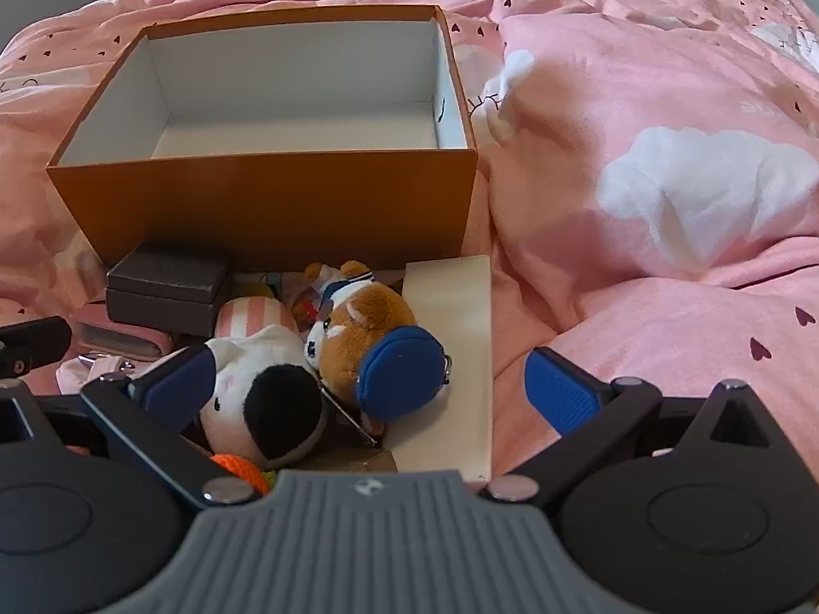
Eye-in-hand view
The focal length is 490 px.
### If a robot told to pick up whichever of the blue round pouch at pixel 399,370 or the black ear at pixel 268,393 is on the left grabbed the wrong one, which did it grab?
The blue round pouch

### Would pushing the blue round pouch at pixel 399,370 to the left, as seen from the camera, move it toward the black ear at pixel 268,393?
Yes

